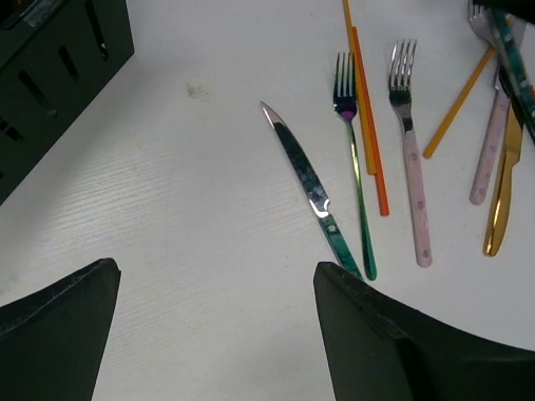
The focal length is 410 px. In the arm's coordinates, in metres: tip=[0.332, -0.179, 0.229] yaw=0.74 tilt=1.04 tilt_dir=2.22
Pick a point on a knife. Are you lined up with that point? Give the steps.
Knife: at (511, 156)
Going straight down, the gripper lands at: (186, 278)
Offset right in the picture ≈ 0.317 m
Offset up in the picture ≈ 0.123 m
Picture right, in the arm's axes = (cos(yaw), sin(yaw)) = (cos(0.74), sin(0.74)) = (0.738, 0.674)
Picture up, in the arm's axes = (-sin(yaw), cos(yaw)) = (-0.674, 0.738)
Move = offset right × picture right + offset up × picture up = 0.317 × (0.738, 0.674) + 0.123 × (-0.674, 0.738) = (0.151, 0.304) m
Target = tip + move = (0.332, -0.179) + (0.151, 0.304) = (0.483, 0.125) m
Distance to move = √(0.151² + 0.304²) = 0.339 m
Lined up (within 0.02 m)? 0.339 ≥ 0.02, so no
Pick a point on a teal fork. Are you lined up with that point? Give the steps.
Teal fork: at (346, 80)
Going straight down, the gripper lands at: (186, 278)
Offset right in the picture ≈ 0.146 m
Offset up in the picture ≈ 0.188 m
Picture right, in the arm's axes = (cos(yaw), sin(yaw)) = (cos(0.74), sin(0.74)) = (0.738, 0.674)
Picture up, in the arm's axes = (-sin(yaw), cos(yaw)) = (-0.674, 0.738)
Move = offset right × picture right + offset up × picture up = 0.146 × (0.738, 0.674) + 0.188 × (-0.674, 0.738) = (-0.019, 0.237) m
Target = tip + move = (0.332, -0.179) + (-0.019, 0.237) = (0.313, 0.058) m
Distance to move = √((-0.019)² + 0.237²) = 0.238 m
Lined up (within 0.02 m)? 0.238 ≥ 0.02, so no
